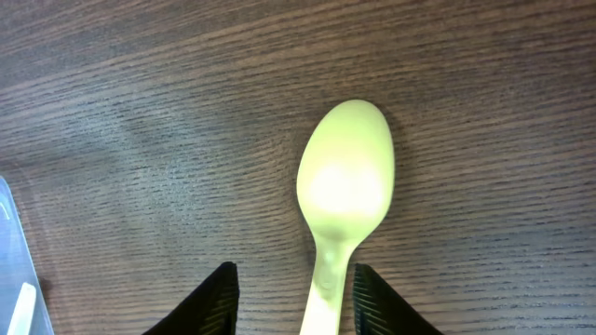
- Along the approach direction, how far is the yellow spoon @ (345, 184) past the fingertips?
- Around 1.6 centimeters
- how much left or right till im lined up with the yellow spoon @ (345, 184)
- 1.6 centimeters right
